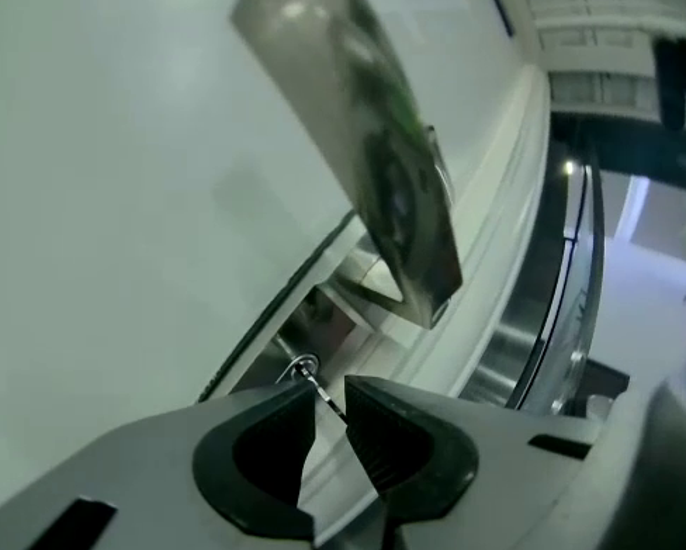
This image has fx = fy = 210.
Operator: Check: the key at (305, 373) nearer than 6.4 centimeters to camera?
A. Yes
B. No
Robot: B.
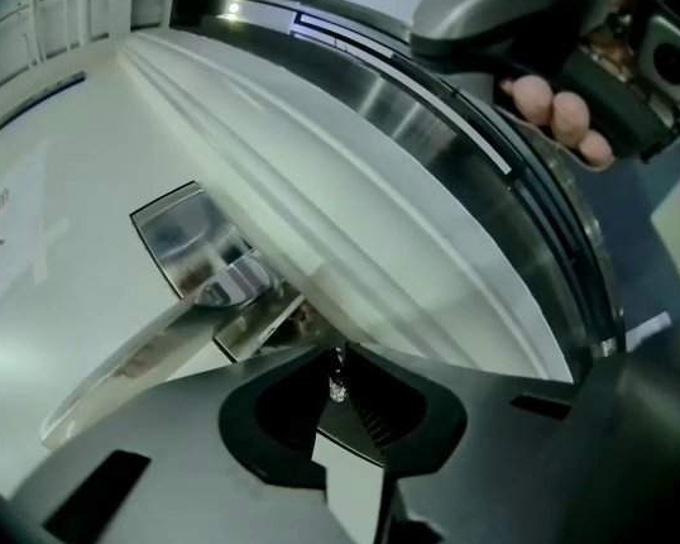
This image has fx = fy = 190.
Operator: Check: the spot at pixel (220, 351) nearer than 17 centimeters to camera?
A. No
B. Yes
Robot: B.
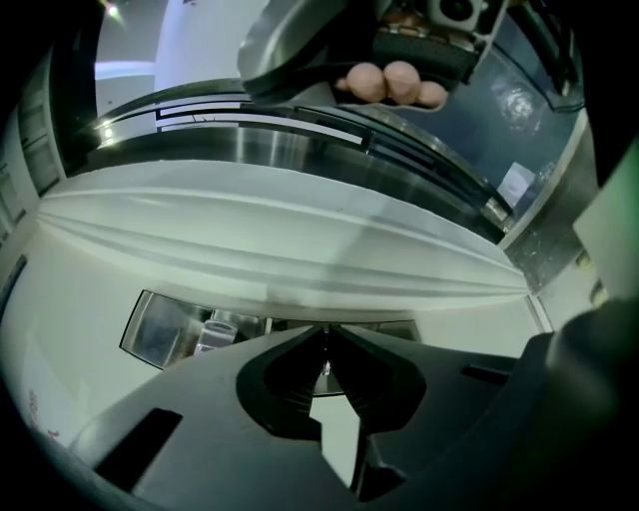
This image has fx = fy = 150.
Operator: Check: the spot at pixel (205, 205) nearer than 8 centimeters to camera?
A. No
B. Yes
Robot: A.
